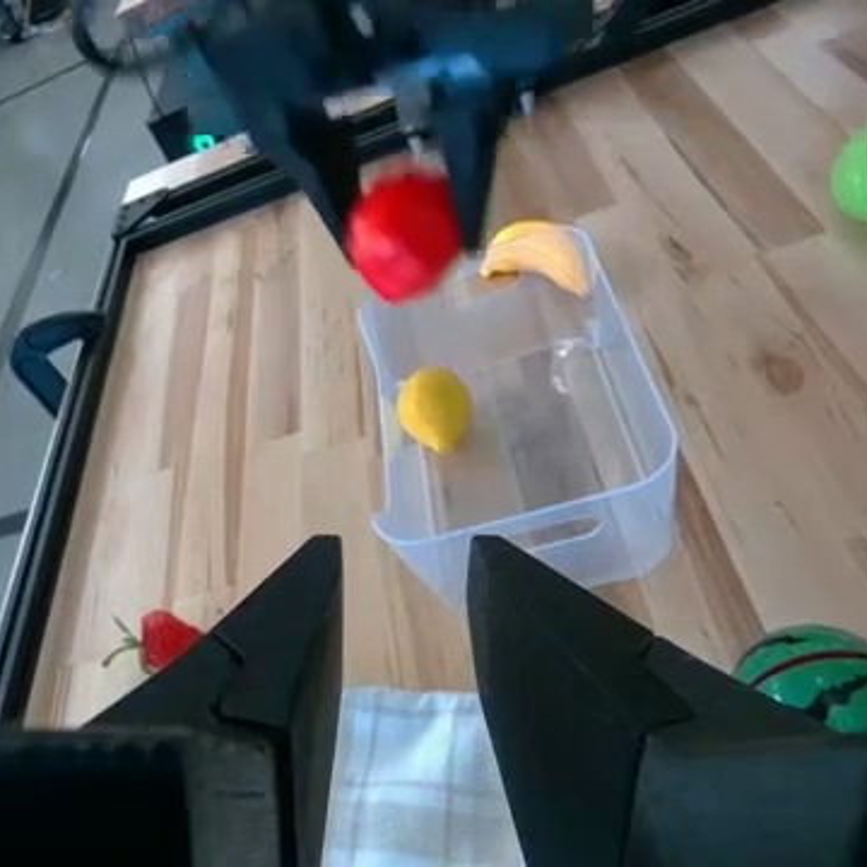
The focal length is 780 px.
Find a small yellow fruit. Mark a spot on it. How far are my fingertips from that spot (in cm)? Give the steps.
Where the fingertips would meet: pixel (420, 577), depth ~ 11.0 cm
Small yellow fruit: pixel (434, 405), depth ~ 47.4 cm
Ahead = object depth - fingertip depth = 47.4 - 11.0 = 36.4 cm
Right of the fingertips ~ 4.2 cm
Down from the fingertips ~ -4.0 cm
Total distance = sqrt(ahead**2 + right**2 + down**2) = sqrt(36.4**2 + 4.2**2 + (-4.0)**2) = 36.9 cm
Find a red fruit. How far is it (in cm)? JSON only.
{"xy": [403, 232], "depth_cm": 34.2}
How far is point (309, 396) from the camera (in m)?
0.579
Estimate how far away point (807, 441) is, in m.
0.397
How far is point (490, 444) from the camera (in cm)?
48.0
